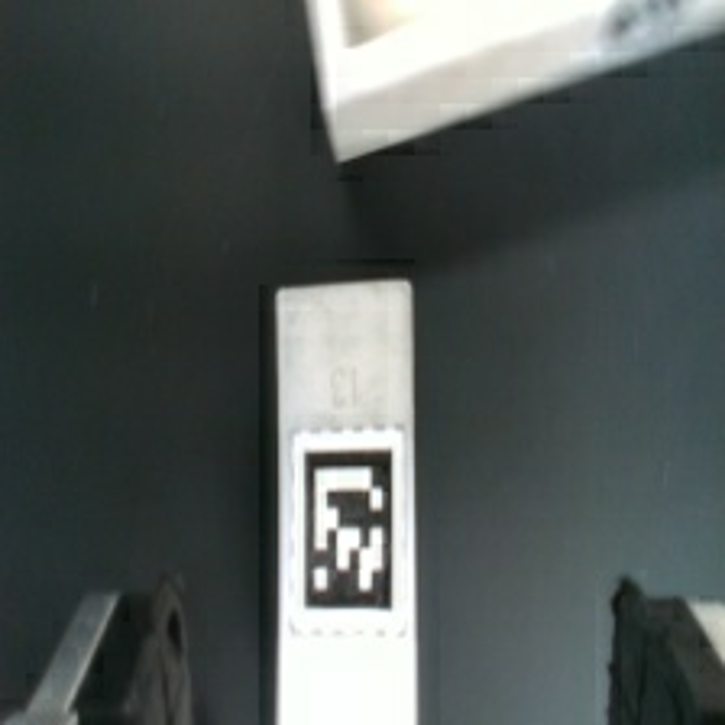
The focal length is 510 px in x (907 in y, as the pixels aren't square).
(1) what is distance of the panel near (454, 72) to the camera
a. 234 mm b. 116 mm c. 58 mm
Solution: b
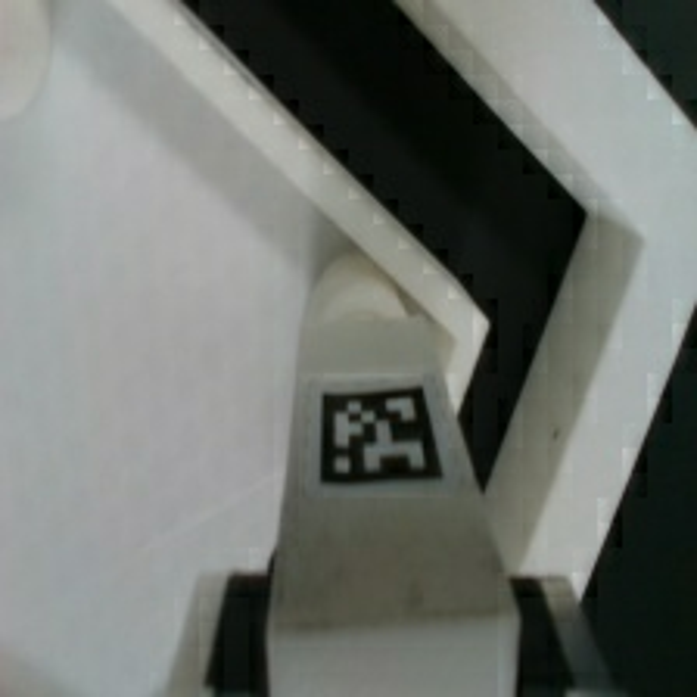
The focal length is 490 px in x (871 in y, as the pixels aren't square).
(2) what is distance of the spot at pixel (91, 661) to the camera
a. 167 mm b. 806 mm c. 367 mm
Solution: a
